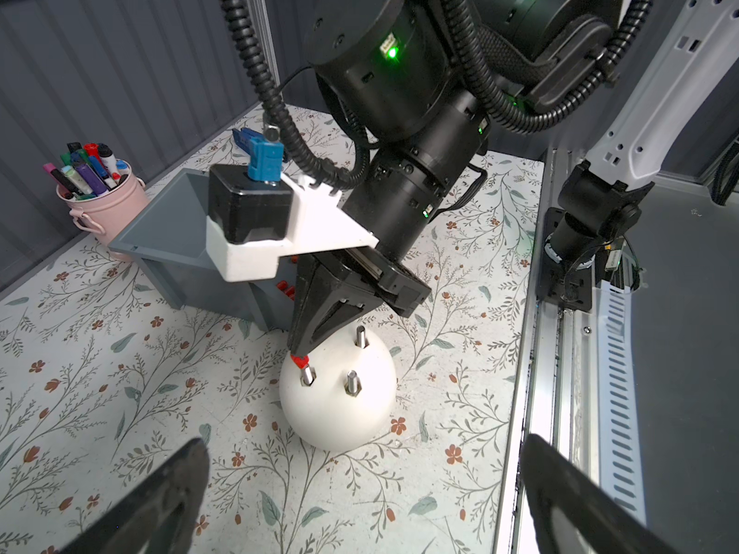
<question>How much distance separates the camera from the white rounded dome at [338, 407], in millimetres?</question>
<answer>It's 264 mm away.</answer>
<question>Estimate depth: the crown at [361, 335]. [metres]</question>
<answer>Around 0.283 m.</answer>
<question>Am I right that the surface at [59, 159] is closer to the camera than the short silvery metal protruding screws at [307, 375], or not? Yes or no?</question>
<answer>No.</answer>
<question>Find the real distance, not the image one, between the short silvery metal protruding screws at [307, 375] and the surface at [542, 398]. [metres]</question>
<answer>Close to 0.290 m.</answer>
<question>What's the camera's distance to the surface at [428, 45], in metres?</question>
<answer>Close to 0.155 m.</answer>
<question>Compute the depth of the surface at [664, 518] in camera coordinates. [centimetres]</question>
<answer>Around 31.1 cm.</answer>
